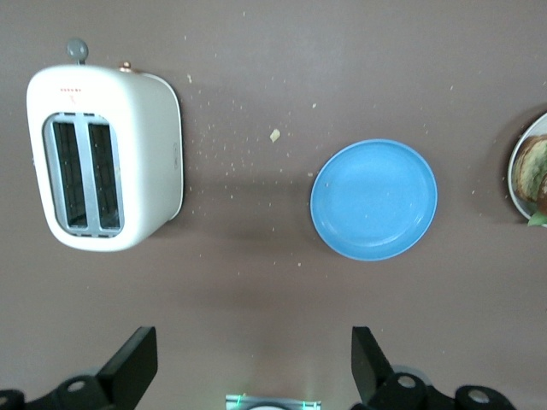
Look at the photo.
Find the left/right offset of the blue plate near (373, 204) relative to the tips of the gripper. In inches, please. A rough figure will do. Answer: right 7 inches
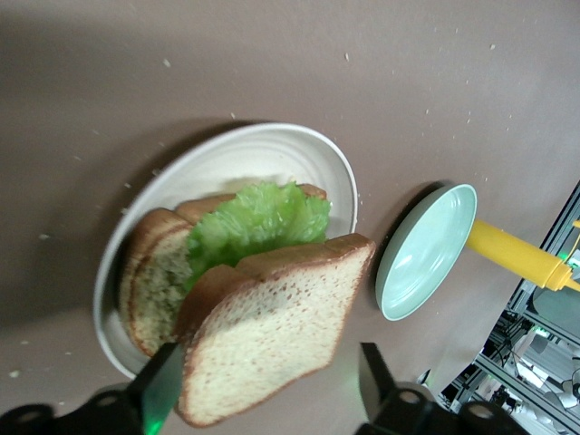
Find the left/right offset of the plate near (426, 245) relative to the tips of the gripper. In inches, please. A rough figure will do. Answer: right 8 inches
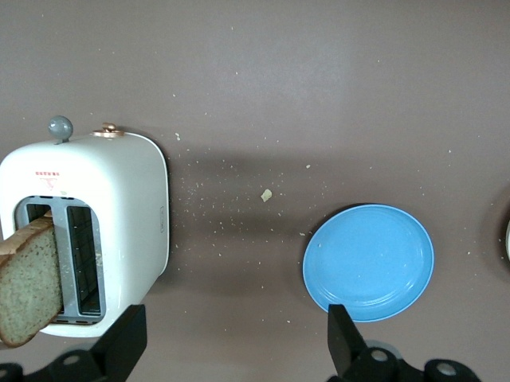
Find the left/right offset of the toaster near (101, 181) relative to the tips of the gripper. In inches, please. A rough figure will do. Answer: left 6 inches
